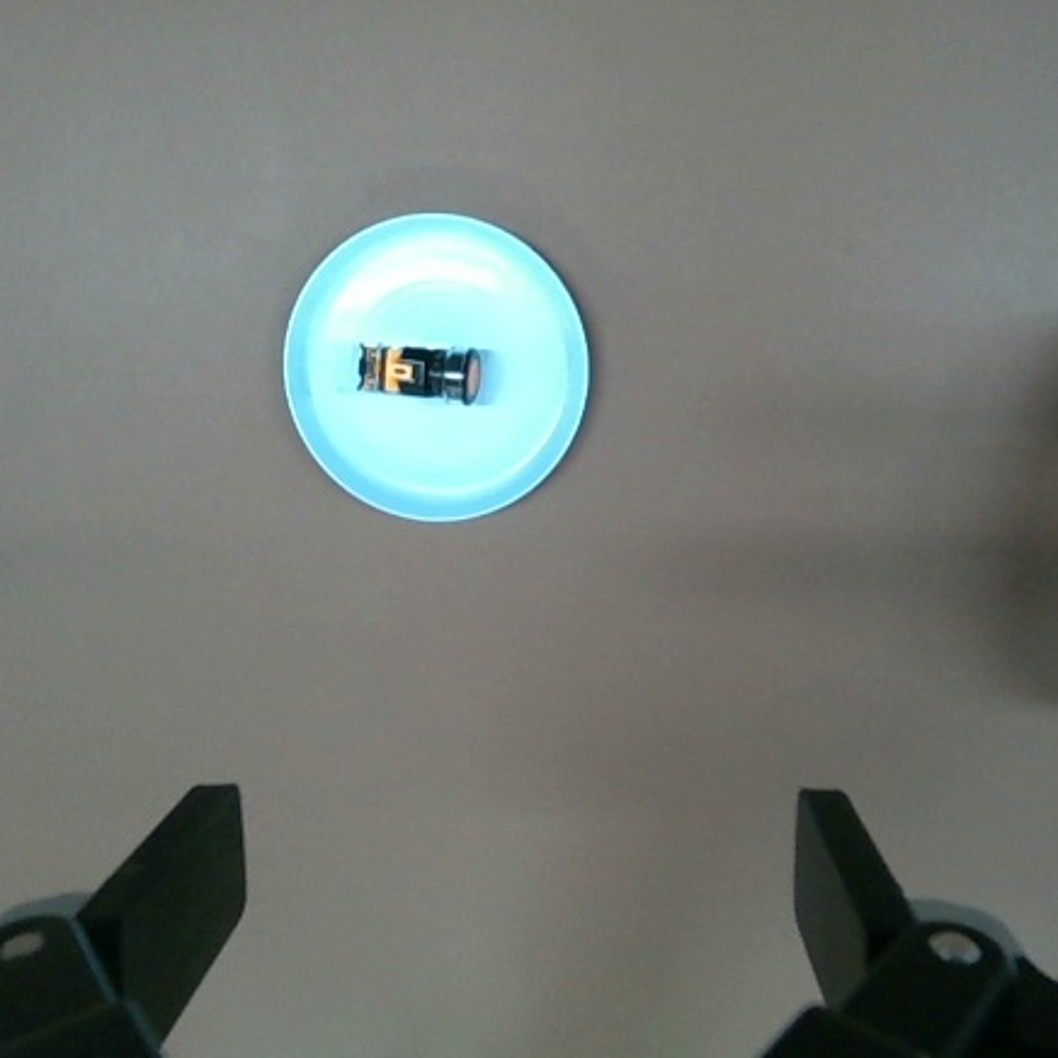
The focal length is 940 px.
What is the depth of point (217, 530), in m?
0.611
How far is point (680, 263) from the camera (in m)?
0.574
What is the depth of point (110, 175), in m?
0.574
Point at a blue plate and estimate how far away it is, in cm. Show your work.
Pixel: (428, 280)
Edge pixels: (436, 214), (436, 520)
Size in pixels = 520 − 214 = 306 px
True size ≈ 18.6 cm
Distance = focal length × true size / size in pixels = 940 × 18.6 / 306 = 57.1 cm
